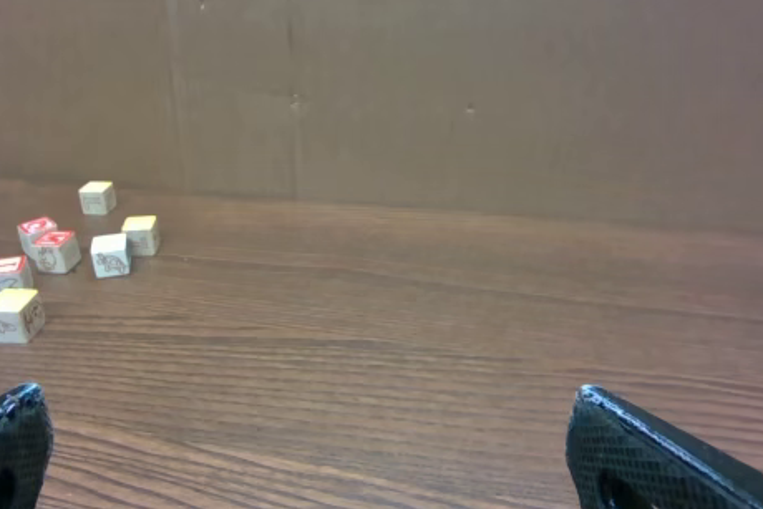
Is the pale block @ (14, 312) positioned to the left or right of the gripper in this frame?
Left
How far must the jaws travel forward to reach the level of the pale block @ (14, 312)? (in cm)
~26.1 centimetres
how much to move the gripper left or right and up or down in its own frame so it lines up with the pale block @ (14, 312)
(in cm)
22.0 centimetres to the left / 15.9 centimetres down
